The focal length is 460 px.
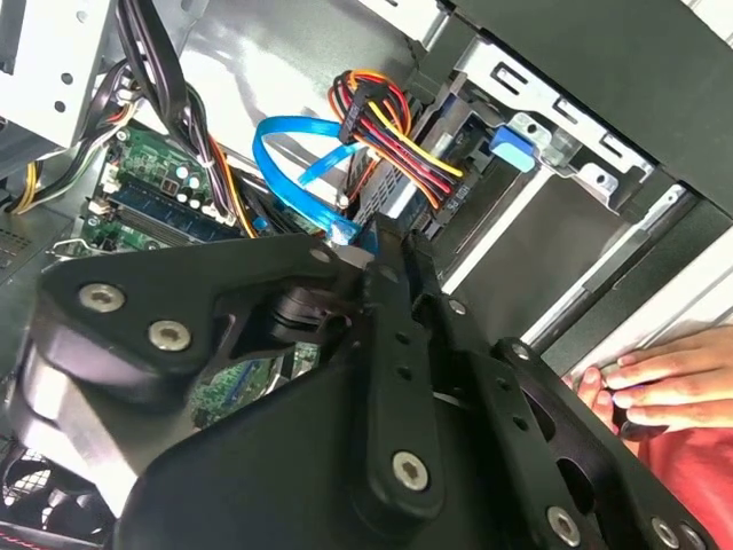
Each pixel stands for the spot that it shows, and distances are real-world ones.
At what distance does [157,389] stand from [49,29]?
13.2 cm

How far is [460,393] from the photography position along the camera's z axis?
99 mm

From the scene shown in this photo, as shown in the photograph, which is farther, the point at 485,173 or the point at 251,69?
the point at 251,69

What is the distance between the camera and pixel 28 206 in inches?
12.17

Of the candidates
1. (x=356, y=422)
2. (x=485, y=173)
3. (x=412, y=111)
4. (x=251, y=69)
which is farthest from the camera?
(x=251, y=69)

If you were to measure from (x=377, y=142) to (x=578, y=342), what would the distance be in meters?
0.121

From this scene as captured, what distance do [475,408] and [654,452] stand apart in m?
0.627

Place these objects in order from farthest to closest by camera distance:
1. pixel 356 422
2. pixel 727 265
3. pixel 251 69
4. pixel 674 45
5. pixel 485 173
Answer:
1. pixel 727 265
2. pixel 251 69
3. pixel 485 173
4. pixel 674 45
5. pixel 356 422

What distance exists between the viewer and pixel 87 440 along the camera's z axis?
0.068m

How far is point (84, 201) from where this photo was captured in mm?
332

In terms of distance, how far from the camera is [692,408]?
0.384 meters

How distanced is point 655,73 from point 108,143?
12.03 inches

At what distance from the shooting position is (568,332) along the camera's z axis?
0.193 metres

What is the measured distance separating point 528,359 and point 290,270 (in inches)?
2.61

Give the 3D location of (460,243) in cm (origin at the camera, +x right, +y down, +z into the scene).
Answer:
(4.1, -1.2, 19.3)

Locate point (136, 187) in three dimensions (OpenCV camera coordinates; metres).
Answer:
(-0.157, -0.058, 0.310)

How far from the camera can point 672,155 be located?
0.153 metres

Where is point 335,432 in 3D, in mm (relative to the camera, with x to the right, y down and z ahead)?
(-5, 27, 75)

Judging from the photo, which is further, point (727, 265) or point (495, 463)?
point (727, 265)

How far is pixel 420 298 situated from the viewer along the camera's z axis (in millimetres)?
135

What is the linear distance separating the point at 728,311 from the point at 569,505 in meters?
0.463

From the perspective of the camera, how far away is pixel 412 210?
0.623 ft

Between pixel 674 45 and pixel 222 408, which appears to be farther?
pixel 222 408
